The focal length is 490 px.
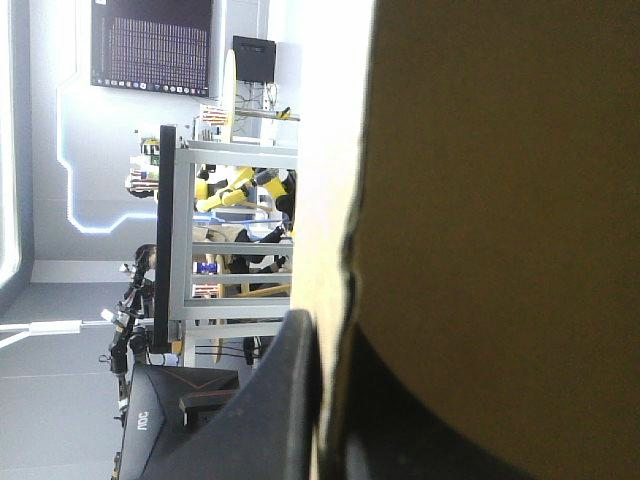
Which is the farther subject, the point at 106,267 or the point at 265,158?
the point at 106,267

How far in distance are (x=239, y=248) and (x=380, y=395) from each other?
2.819 metres

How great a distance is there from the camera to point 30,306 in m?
4.979

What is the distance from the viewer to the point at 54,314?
4.874 metres

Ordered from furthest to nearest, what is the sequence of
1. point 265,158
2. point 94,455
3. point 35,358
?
point 35,358 → point 94,455 → point 265,158

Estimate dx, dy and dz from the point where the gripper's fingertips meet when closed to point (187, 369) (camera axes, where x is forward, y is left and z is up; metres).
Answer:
(1.603, 0.447, -0.503)

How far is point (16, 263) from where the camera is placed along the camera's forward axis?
511.5 cm

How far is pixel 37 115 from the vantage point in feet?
17.163

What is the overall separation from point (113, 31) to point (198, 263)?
303.7 cm

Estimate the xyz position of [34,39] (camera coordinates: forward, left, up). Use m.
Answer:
(5.110, 2.878, 1.802)

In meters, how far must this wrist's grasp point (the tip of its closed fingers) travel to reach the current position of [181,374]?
1.709

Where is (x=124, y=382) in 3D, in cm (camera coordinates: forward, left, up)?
(186.7, 71.7, -62.6)

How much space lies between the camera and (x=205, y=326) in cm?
203.8

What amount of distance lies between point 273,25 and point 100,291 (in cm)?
350.5

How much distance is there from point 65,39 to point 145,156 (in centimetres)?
335.2

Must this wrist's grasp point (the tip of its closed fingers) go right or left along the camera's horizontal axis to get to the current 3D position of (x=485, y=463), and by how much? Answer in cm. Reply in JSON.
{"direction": "right", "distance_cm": 1.9}

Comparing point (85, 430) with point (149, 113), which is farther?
point (149, 113)

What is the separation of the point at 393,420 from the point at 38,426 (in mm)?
4168

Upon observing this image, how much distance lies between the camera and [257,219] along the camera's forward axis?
4.555 metres

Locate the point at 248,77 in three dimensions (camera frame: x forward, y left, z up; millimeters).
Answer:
(5563, 760, 1551)

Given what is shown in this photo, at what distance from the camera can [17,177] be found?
16.614 ft

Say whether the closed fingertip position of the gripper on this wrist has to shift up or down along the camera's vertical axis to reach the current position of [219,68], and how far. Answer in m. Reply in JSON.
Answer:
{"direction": "up", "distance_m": 1.682}

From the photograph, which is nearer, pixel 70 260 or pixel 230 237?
pixel 230 237

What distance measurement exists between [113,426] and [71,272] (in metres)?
2.569

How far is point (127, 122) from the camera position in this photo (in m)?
5.445

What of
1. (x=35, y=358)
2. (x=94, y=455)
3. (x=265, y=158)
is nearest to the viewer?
(x=265, y=158)

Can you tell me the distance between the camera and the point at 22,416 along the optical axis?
3.546 metres
